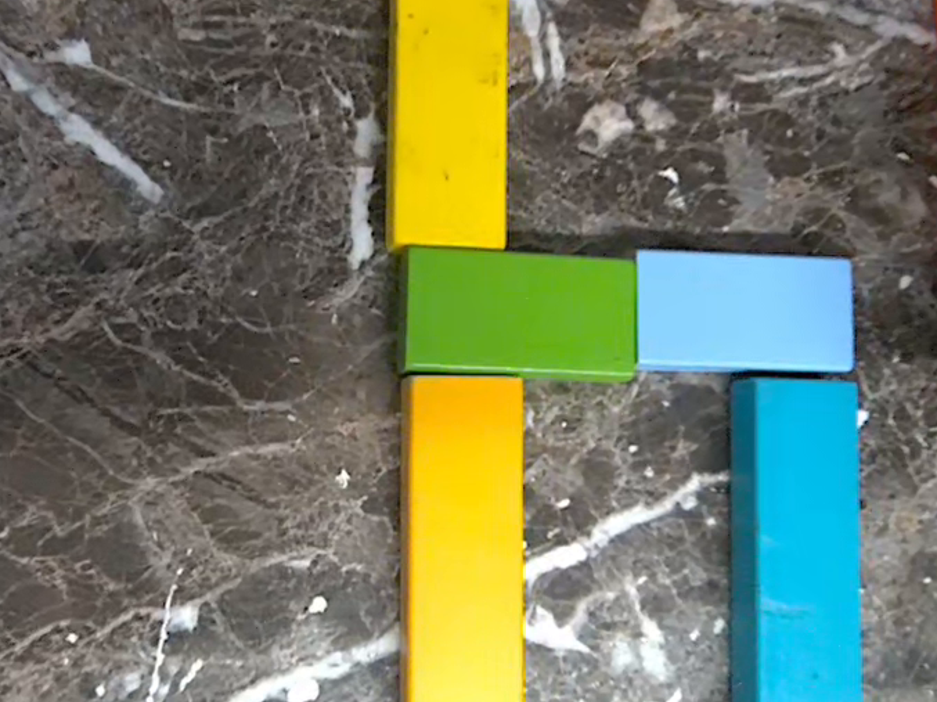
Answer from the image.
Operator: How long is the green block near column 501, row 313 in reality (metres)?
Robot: About 0.060 metres, I think.
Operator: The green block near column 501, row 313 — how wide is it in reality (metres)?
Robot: Probably around 0.029 metres.
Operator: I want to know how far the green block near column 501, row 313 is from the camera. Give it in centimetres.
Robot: Roughly 23.7 centimetres.
